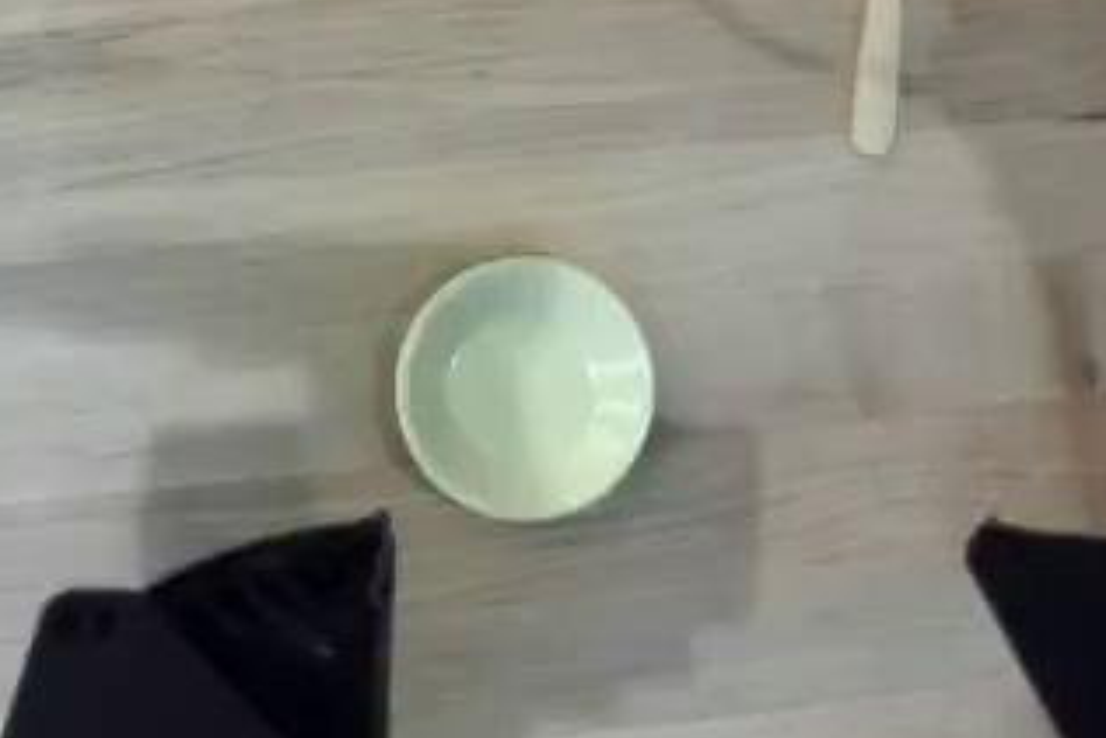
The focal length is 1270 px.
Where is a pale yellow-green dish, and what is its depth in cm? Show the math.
Position in the image: (523, 372)
Endpoints: (525, 257), (525, 519)
Size in the image = 519 − 257 = 262 px
Real size ≈ 8.0 cm
Depth = focal length × real size / size in the image = 1270 × 8.0 / 262 = 38.8 cm
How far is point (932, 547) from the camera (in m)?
0.417
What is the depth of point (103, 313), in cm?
38.1
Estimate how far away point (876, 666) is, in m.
0.417
